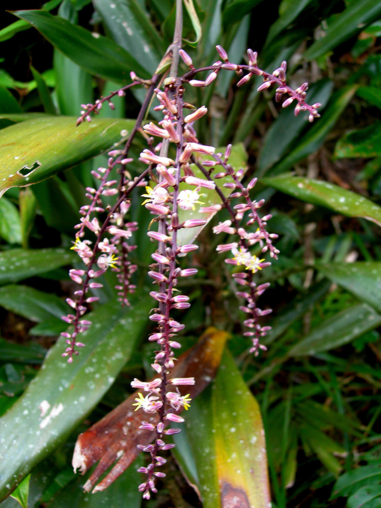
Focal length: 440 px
Prompt: Between the dried brown leaf sheath at (x=128, y=421) and the green leaf at (x=85, y=47), how far is it?
Response: 12.5 inches

Prompt: Which of the two, the pink flower bud at (x=199, y=182) or the dried brown leaf sheath at (x=128, y=421), is further from the camera?
Response: the dried brown leaf sheath

Prompt: Looking at the picture, what's the actual width of the dried brown leaf sheath at (x=128, y=421)?
Response: 1.3 inches

Prompt: How far away from the viewer does the green leaf at (x=85, y=47) sit?
Response: 15.3 inches

Prompt: Need the pink flower bud at (x=199, y=182)'s length.
Response: 0.6 inches

